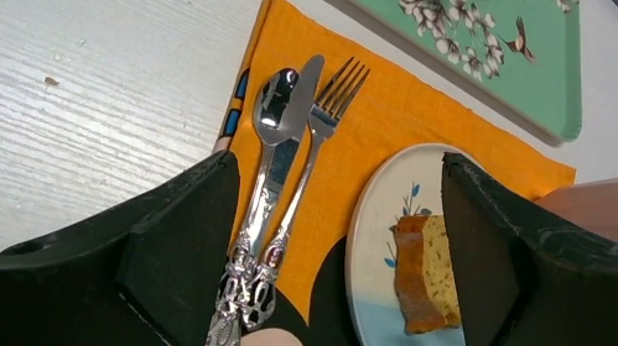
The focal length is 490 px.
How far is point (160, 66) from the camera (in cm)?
30.2
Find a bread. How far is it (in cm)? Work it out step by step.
Pixel: (425, 274)
Edges: (413, 216), (432, 330)
Size in the image = √((432 - 413)² + (330 - 216)²) = 116 px
True size ≈ 8.4 cm
Depth = focal length × true size / size in the image = 490 × 8.4 / 116 = 35.5 cm
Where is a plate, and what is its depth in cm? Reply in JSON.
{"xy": [368, 221], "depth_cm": 36.5}
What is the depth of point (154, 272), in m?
0.087
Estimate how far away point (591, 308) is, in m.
0.055
